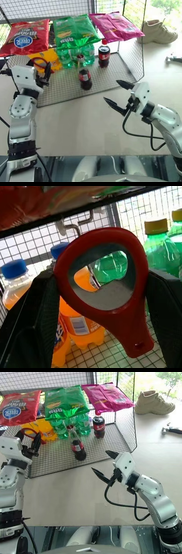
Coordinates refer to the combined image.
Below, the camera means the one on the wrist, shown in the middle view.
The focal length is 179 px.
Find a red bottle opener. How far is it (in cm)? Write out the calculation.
Pixel: (134, 331)
Endpoints: (61, 297), (144, 291)
Apparent span = √((144 - 61)² + (297 - 291)²) = 83 px
Physical span ≈ 4.2 cm
Distance from the camera = focal length · physical span / apparent span = 179 · 4.2 / 83 = 9.1 cm
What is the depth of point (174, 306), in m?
0.064
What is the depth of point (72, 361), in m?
0.254
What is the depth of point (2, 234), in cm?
8.1
